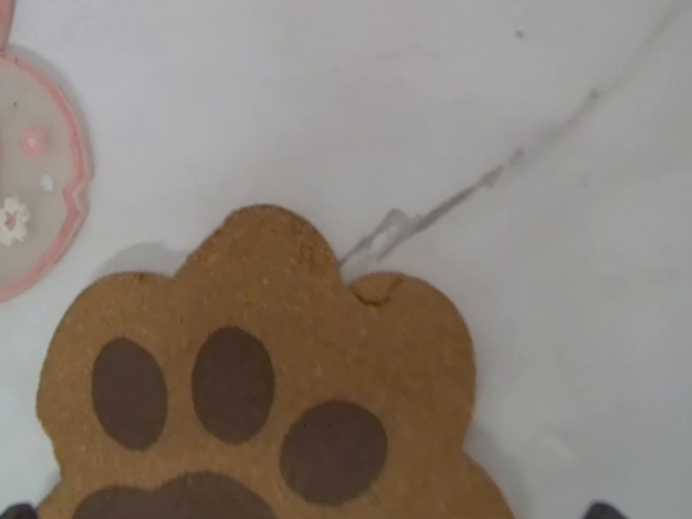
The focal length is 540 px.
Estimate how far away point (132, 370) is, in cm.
13.4
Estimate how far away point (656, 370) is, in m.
0.112
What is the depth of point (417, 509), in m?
0.118
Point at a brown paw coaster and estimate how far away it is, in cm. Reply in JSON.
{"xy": [278, 440], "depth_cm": 12.5}
